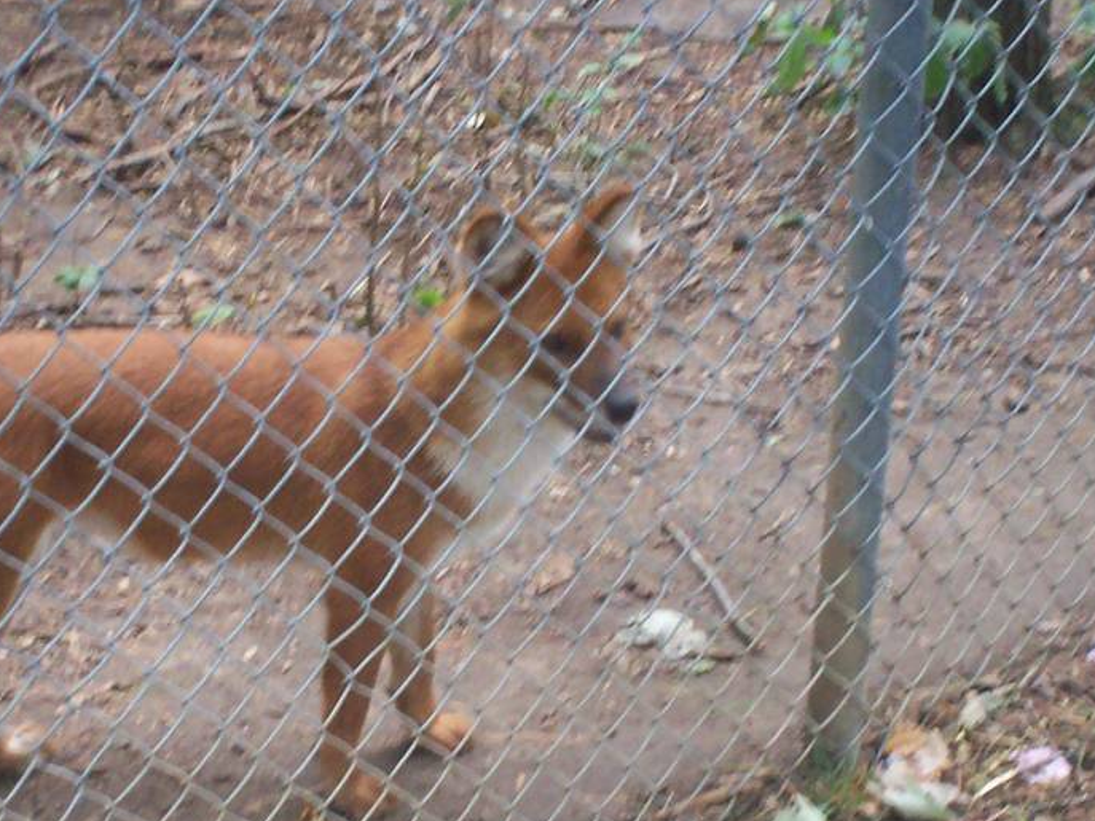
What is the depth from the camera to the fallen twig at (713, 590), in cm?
313.5
